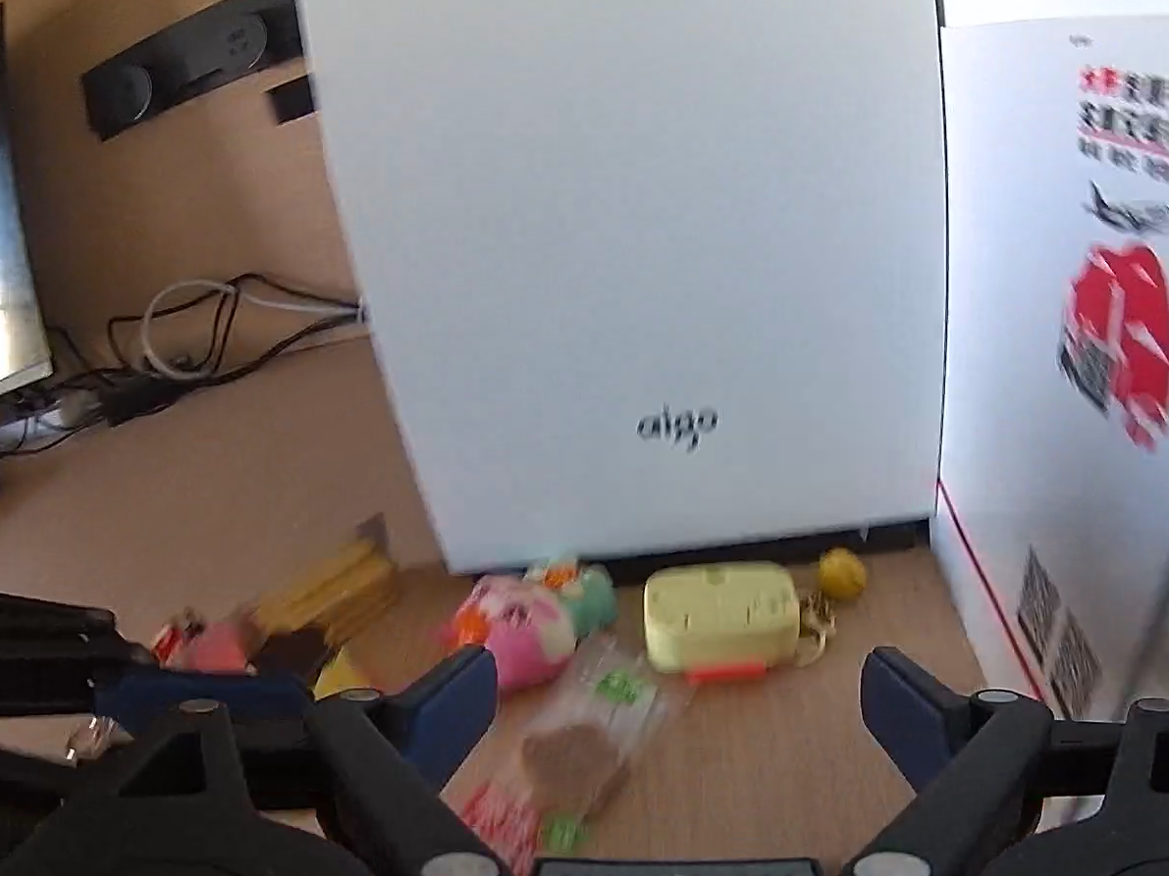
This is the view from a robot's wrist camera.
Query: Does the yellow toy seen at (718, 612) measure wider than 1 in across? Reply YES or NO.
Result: YES
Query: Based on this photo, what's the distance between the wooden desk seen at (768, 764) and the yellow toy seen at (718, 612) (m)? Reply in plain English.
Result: Measured point to point, the wooden desk seen at (768, 764) and the yellow toy seen at (718, 612) are 0.061 m apart.
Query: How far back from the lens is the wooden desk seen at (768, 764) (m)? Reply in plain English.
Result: The z-distance from the camera to the wooden desk seen at (768, 764) is 0.247 m.
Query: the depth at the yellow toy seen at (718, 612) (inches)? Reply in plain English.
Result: From the lens, the yellow toy seen at (718, 612) is about 10.9 in away.
